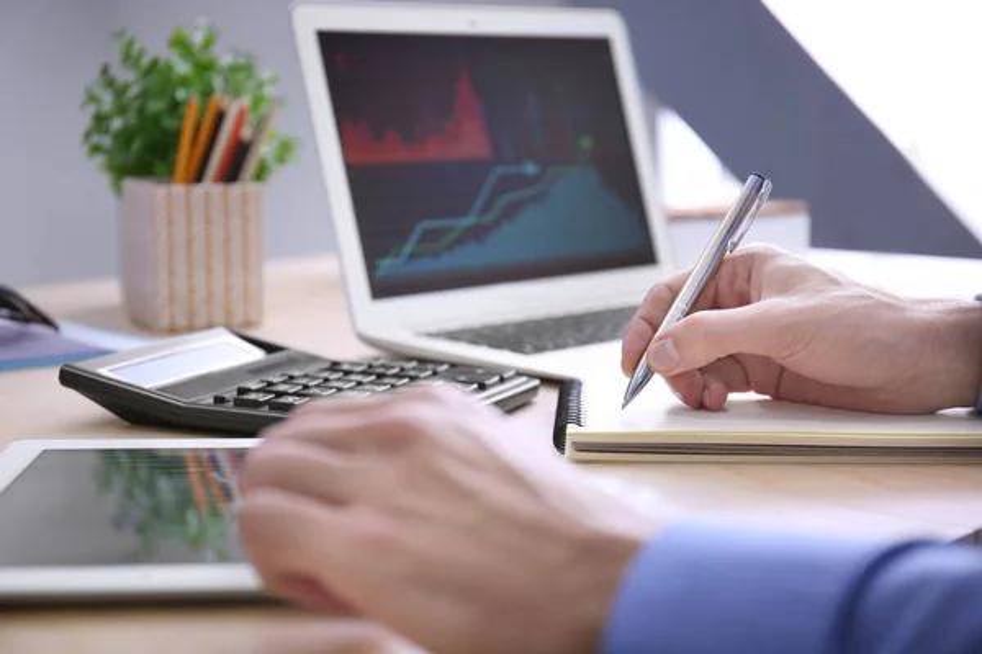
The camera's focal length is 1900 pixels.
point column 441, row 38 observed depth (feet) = 4
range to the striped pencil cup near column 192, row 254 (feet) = 4
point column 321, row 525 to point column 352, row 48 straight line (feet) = 2
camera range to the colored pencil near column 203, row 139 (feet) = 4
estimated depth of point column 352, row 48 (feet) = 4
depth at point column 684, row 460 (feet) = 3
